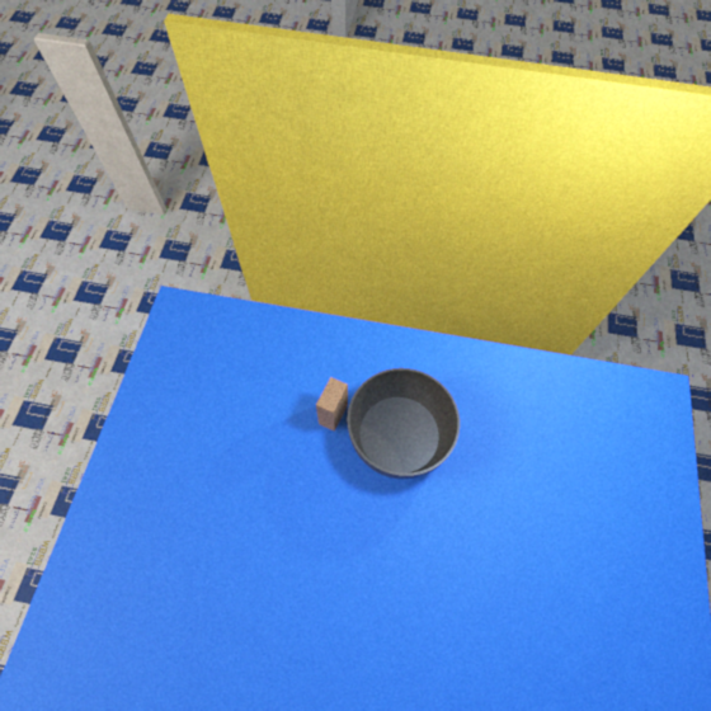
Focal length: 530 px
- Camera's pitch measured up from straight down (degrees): 25
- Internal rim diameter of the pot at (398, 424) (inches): 6.5
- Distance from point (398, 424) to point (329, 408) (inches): 5.7
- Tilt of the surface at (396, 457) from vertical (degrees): 90
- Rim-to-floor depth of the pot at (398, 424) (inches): 3.0
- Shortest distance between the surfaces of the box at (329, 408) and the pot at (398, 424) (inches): 0.5
